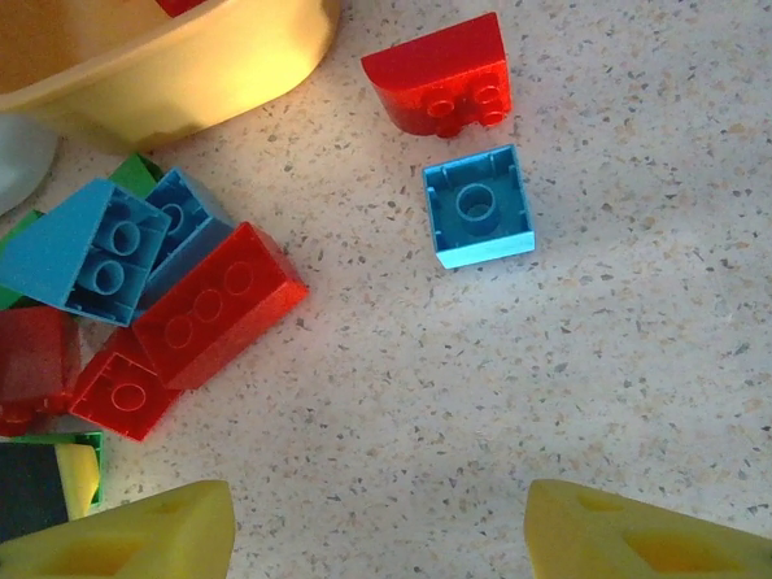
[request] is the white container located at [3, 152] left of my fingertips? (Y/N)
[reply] Y
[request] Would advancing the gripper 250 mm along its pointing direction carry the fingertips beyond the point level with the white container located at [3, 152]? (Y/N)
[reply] Y
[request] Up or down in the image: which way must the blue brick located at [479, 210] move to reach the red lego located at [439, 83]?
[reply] up
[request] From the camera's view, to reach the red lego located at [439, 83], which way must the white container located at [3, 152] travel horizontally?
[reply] right
